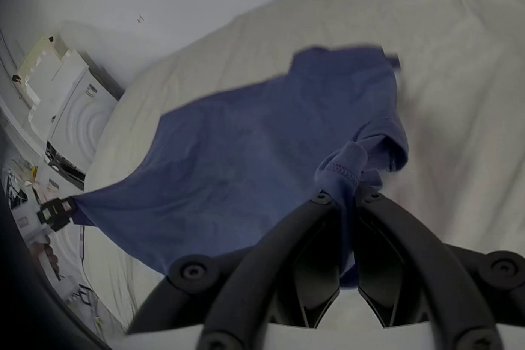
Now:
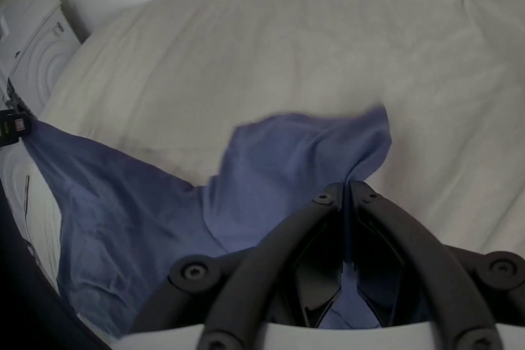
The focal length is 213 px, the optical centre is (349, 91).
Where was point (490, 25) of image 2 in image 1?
[486, 10]
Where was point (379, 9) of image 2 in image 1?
[389, 20]
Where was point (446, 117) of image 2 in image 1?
[458, 97]
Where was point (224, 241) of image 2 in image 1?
hidden
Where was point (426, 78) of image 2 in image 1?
[437, 70]
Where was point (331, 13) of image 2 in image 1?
[350, 33]
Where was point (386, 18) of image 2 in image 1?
[396, 27]
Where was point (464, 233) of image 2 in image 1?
[488, 187]
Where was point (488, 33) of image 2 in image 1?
[486, 19]
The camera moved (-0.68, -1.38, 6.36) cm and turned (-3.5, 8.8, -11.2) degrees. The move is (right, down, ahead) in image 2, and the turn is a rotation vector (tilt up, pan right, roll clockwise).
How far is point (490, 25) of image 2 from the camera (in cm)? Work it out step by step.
In image 1: (486, 10)
Lens distortion: too large to triangulate
Depth by eye ≈ 32.7 cm
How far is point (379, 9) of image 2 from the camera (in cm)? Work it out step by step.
In image 1: (389, 20)
Lens distortion: small
Without the rotation = (389, 20) rotated by (3.5, -8.8, 11.2) degrees = (371, 13)
Disparity in x = 371 − 379 = -8 px, too small to triangulate
Depth by eye ≈ 36.3 cm
